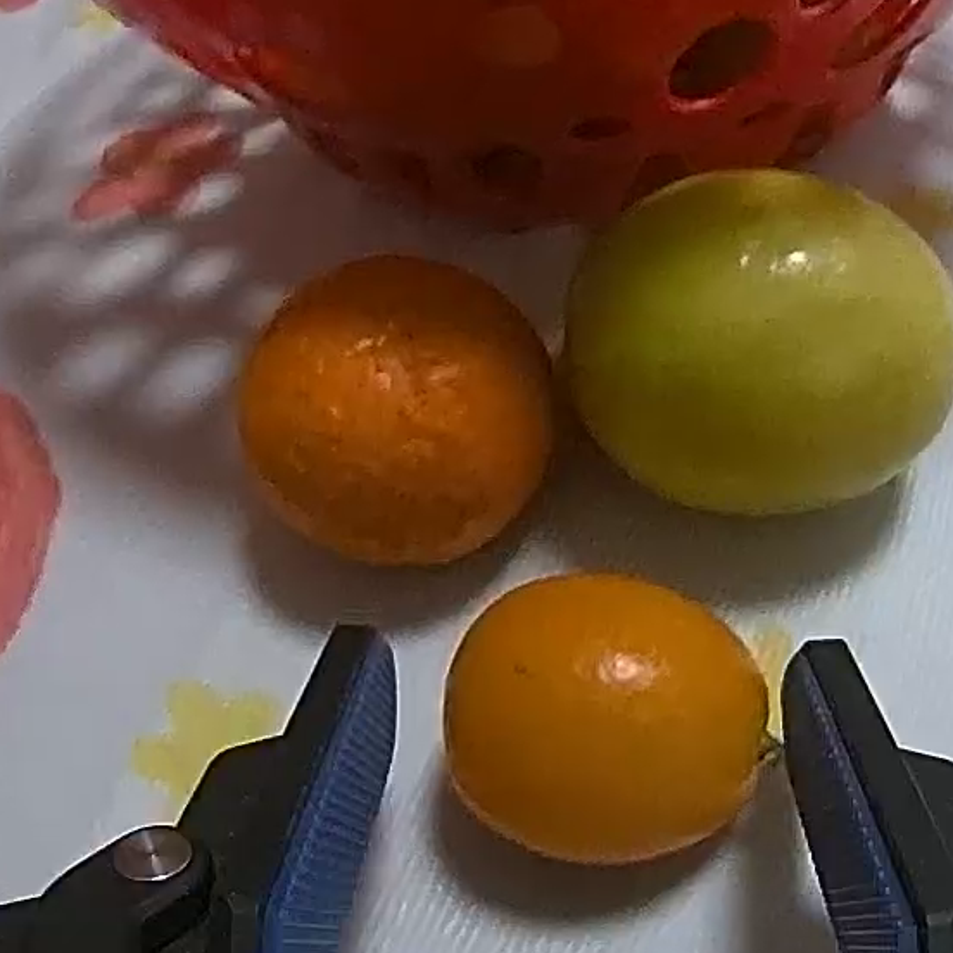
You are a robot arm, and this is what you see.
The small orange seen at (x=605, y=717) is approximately 3.7 cm in width.
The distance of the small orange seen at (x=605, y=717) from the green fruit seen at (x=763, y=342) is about 4.9 cm.
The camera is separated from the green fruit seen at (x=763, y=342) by 13.0 cm.
